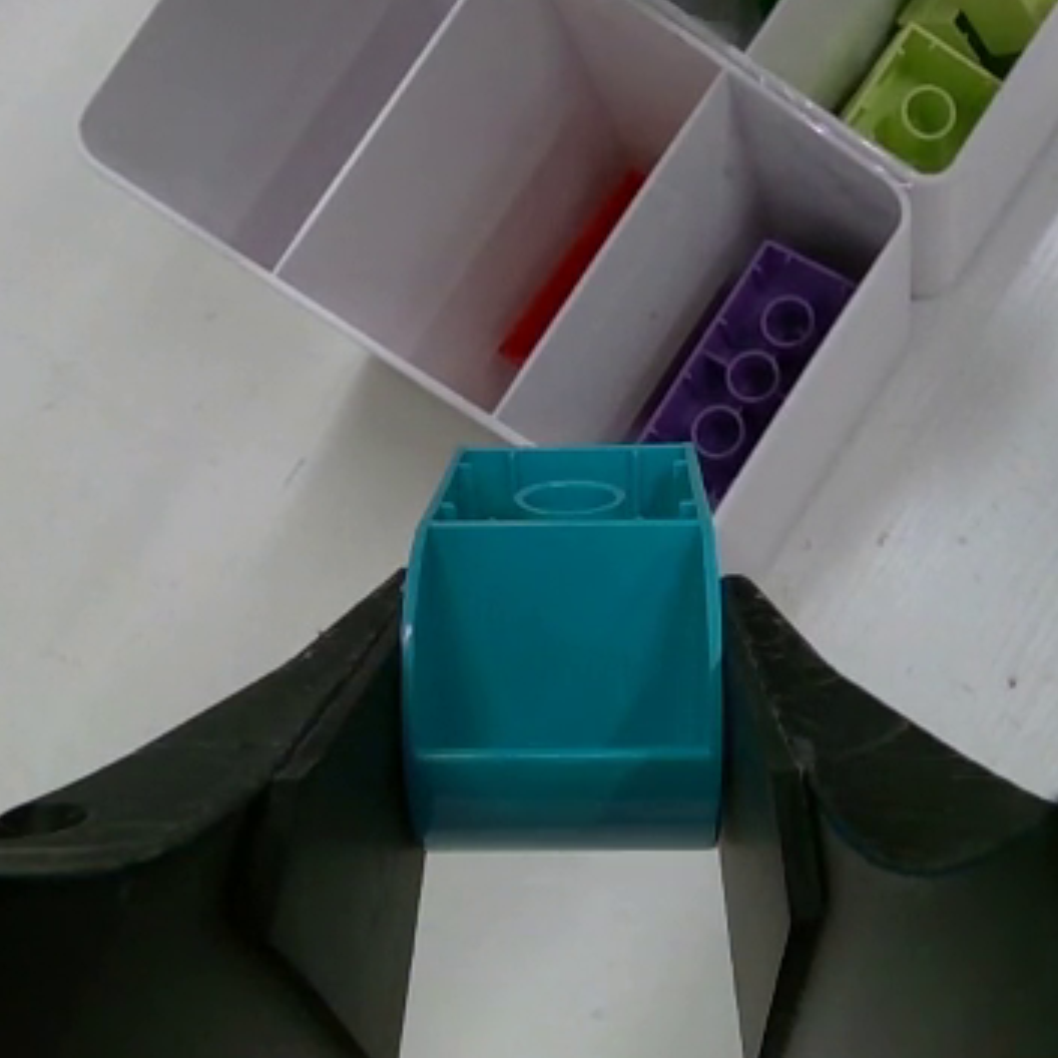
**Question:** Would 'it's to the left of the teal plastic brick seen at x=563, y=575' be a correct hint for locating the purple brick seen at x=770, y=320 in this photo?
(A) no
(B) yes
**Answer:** (A) no

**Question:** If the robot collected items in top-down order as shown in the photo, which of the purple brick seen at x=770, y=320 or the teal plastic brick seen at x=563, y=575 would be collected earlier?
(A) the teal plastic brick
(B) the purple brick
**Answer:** (B) the purple brick

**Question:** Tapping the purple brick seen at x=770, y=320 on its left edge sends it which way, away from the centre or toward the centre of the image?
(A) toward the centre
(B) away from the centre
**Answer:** (B) away from the centre

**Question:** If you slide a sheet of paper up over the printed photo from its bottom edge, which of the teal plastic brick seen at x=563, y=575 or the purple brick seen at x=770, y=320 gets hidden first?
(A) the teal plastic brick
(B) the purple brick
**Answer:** (A) the teal plastic brick

